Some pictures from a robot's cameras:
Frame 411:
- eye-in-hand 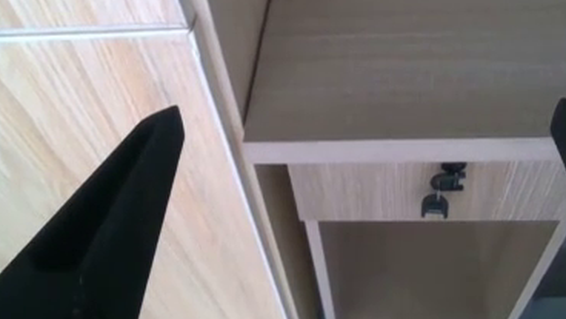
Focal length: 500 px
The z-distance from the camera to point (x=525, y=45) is 42.2 centimetres.
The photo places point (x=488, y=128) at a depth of 37.2 centimetres.
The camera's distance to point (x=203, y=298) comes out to 64.7 centimetres.
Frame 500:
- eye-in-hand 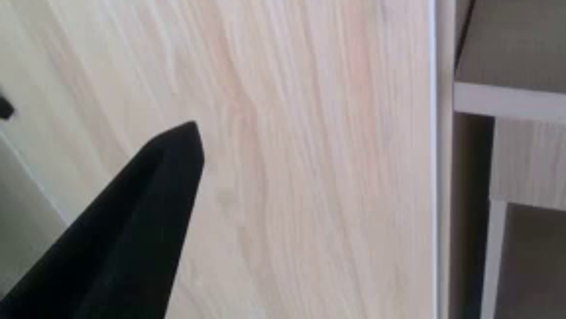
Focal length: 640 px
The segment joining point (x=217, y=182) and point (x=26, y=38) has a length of 19.5 centimetres.
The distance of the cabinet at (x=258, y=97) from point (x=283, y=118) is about 2.7 centimetres.
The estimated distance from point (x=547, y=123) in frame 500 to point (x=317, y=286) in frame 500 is 35.1 centimetres.
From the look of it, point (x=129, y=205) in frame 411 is 10.0 centimetres from the camera.
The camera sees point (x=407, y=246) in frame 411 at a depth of 92.0 centimetres.
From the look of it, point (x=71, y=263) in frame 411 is 9.1 centimetres from the camera.
